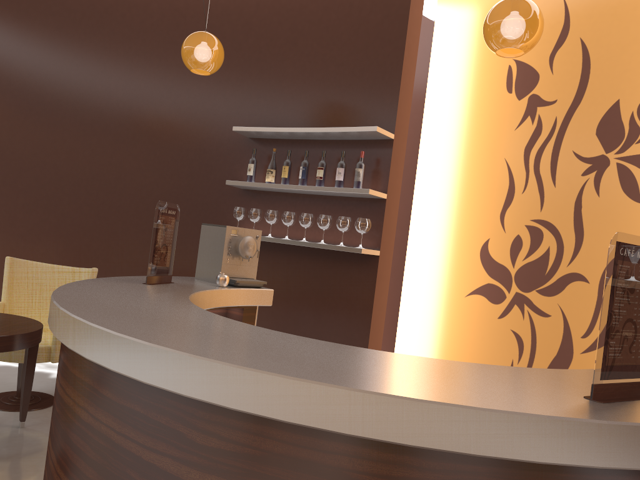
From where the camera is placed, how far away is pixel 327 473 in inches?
48.0

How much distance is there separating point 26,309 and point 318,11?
3318 millimetres

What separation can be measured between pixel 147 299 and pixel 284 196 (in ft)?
8.27

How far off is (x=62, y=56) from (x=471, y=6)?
3771 mm

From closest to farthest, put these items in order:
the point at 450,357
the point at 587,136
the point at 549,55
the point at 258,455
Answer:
the point at 258,455
the point at 587,136
the point at 549,55
the point at 450,357

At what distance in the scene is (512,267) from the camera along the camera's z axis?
13.6 feet

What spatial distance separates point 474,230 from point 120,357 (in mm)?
3492

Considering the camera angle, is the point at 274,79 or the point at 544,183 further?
the point at 274,79

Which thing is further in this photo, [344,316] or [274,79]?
[274,79]

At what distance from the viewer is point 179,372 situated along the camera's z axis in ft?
4.28

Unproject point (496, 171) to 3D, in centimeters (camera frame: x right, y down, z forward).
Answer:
(138, -53, 433)

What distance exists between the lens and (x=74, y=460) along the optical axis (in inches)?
64.2

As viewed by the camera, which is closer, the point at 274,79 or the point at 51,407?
the point at 51,407

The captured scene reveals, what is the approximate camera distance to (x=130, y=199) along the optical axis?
16.7 feet

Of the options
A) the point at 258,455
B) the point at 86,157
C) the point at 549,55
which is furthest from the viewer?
the point at 86,157

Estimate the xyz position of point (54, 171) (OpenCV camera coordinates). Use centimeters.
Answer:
(-251, -65, 523)

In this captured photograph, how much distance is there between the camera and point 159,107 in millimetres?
5071

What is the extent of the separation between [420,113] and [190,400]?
476 centimetres

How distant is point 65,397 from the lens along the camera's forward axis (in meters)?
1.76

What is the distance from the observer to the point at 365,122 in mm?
4254

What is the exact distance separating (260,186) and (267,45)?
1.29m

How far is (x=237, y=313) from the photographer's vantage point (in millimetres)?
3231

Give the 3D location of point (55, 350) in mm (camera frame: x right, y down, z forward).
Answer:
(-1840, 771, 3854)
